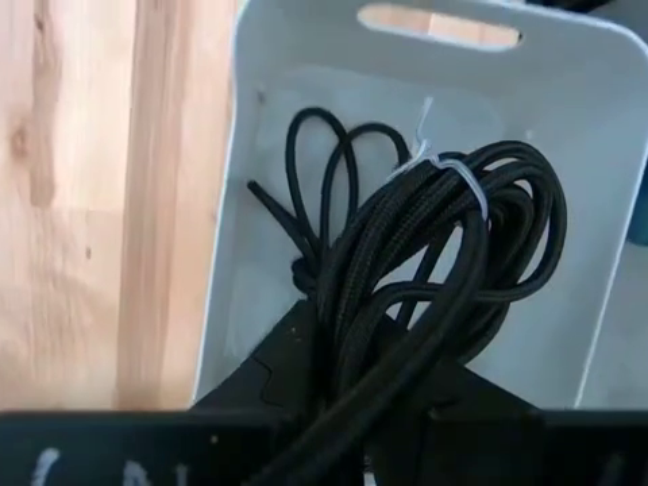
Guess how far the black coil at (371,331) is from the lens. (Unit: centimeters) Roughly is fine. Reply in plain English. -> Somewhere near 9 centimeters.
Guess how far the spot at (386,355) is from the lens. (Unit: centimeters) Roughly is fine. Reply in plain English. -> Somewhere near 8 centimeters.
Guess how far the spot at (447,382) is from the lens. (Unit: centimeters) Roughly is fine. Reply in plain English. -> Somewhere near 7 centimeters.
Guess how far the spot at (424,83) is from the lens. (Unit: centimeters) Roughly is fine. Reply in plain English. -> Somewhere near 22 centimeters.
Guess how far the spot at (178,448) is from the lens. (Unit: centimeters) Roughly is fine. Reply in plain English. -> Somewhere near 3 centimeters.
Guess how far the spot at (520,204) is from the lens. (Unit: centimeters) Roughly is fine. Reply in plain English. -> Somewhere near 11 centimeters.
